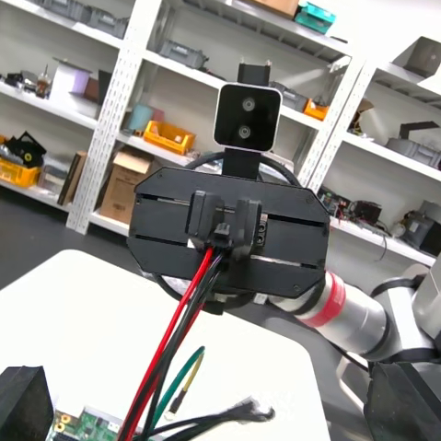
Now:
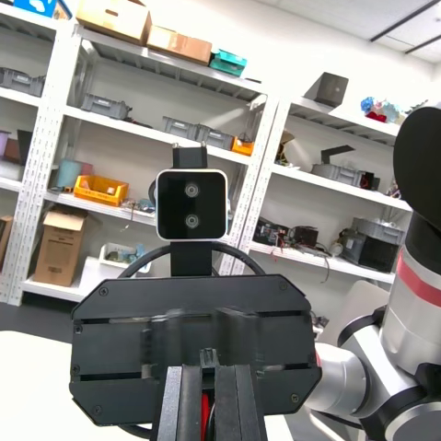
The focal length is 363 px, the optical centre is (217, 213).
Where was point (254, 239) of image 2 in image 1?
hidden
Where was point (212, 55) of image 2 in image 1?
[298, 8]
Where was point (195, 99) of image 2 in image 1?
[274, 55]
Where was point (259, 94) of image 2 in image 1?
[342, 55]
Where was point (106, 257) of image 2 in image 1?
hidden
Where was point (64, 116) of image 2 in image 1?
[143, 60]
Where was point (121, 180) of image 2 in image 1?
[189, 130]
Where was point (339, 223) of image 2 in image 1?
[406, 204]
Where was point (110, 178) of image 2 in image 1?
[178, 126]
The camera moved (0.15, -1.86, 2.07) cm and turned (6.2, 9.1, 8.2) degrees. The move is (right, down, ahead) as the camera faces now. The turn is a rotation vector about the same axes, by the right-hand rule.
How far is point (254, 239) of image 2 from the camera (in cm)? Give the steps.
Match in image 1: hidden, so can't triangulate
Depth ≈ 250.5 cm
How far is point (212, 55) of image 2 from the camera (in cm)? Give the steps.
Match in image 1: (298, 8)
Lens distortion: small
With the camera's turn undone = (298, 8) rotated by (-6.2, -9.1, -8.2) degrees = (211, 55)
Shift in x = 211 − 212 = -1 px, too small to triangulate
Depth ≈ 230.6 cm
